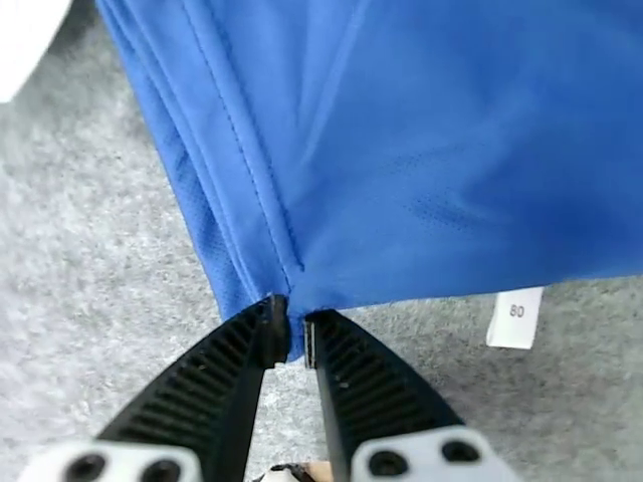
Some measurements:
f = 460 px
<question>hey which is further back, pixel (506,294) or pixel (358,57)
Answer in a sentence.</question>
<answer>Pixel (506,294) is the farther one.</answer>
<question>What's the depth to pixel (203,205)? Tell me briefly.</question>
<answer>Looks like 135 mm.</answer>
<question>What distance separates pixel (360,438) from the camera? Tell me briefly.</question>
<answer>Maybe 80 mm.</answer>
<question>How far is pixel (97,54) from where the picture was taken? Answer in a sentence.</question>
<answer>That's 129 mm.</answer>
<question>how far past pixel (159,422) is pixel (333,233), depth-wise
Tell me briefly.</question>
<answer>About 55 mm.</answer>
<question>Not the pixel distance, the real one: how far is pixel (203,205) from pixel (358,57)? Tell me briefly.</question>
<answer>About 60 mm, straight-line.</answer>
